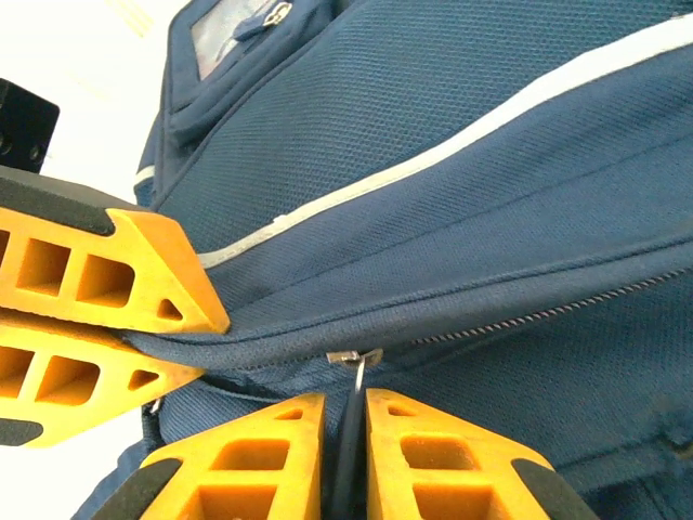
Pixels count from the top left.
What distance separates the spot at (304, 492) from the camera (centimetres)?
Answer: 5.7
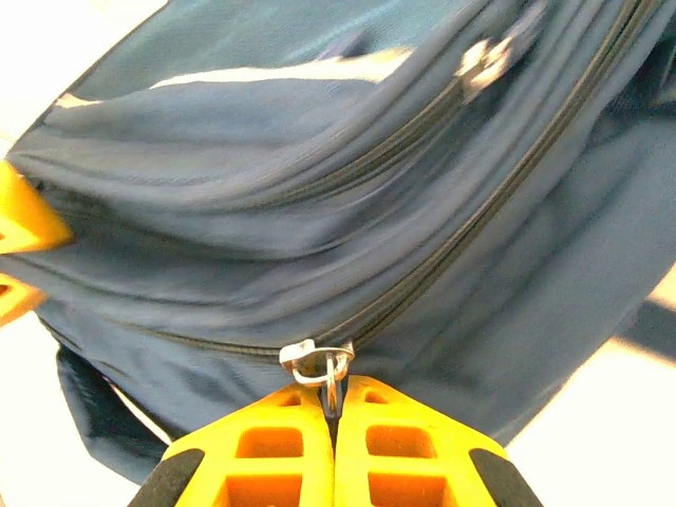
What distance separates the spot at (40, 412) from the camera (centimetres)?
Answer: 34.8
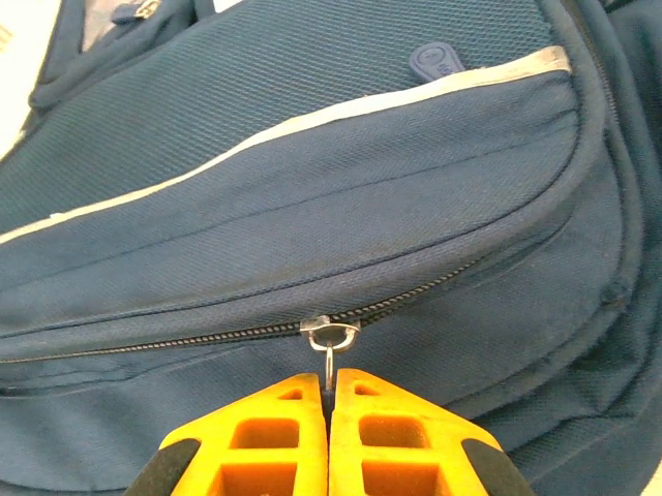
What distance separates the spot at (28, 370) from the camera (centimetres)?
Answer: 12.6
